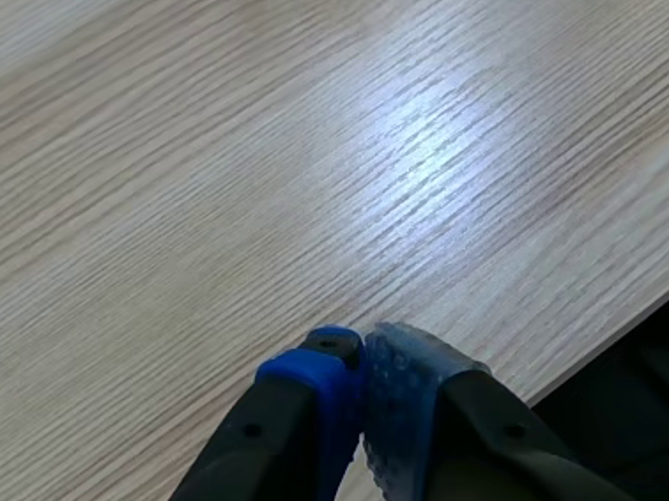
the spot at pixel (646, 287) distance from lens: 7.3 inches.
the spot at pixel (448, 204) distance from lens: 8.1 inches.
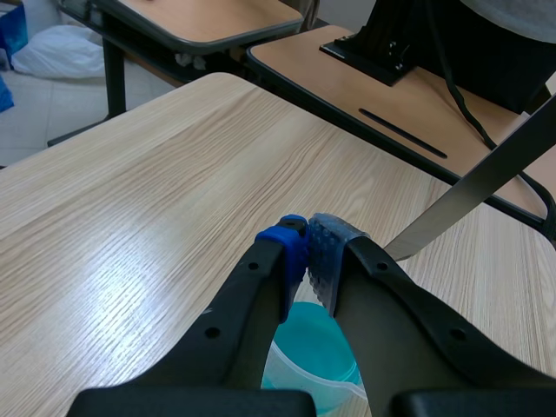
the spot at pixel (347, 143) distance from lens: 21.3 inches.
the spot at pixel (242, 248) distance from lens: 13.8 inches.
